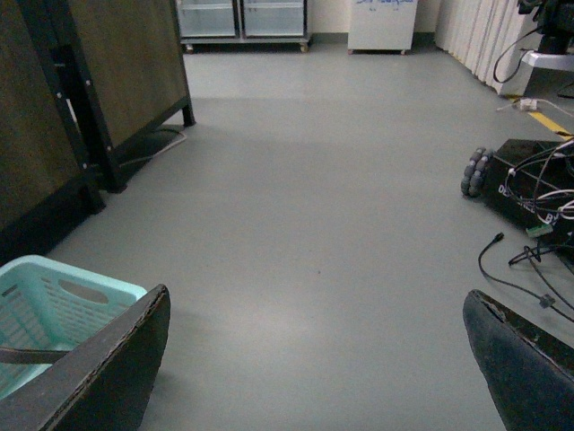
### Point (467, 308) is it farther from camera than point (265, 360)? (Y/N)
N

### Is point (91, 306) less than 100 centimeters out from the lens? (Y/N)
Y

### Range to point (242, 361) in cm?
Approximately 68 centimeters

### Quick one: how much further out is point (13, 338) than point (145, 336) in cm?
Approximately 52 centimeters

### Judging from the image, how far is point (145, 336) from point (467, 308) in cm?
Approximately 8 centimeters

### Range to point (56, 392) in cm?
Approximately 6 centimeters

